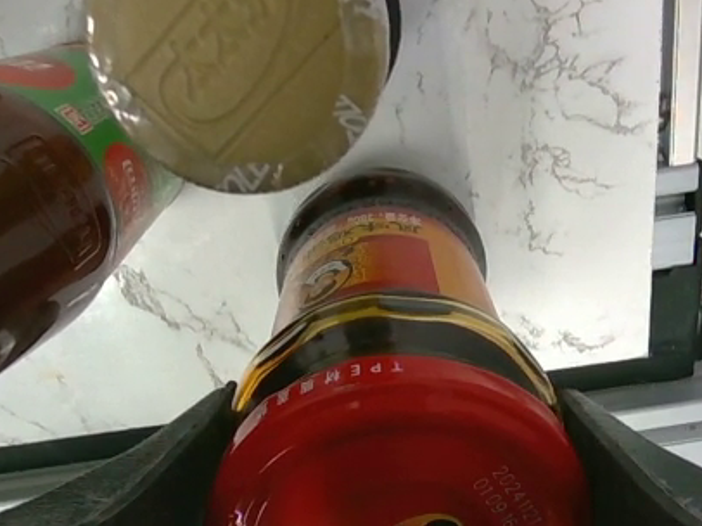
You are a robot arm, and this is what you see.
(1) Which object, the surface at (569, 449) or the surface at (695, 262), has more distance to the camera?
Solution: The surface at (695, 262).
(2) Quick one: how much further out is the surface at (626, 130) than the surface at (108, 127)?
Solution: Approximately 6.5 centimetres.
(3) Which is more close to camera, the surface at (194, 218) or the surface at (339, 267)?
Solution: The surface at (339, 267).
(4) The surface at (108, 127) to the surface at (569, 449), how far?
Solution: Approximately 11.5 centimetres.
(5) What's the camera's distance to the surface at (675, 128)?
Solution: Approximately 23.5 centimetres.
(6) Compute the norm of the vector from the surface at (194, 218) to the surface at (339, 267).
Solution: Approximately 9.3 centimetres.
